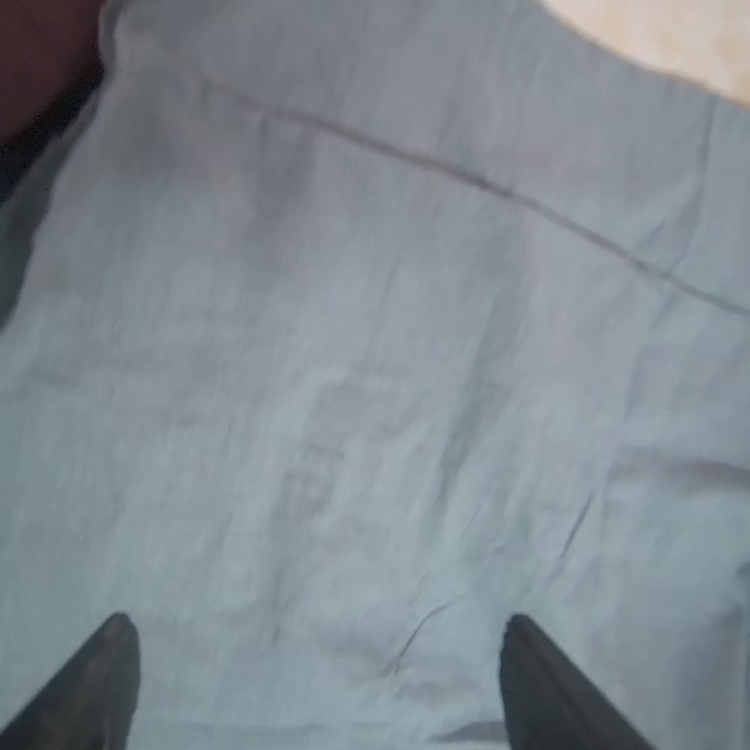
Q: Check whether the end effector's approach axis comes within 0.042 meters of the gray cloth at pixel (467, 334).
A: no
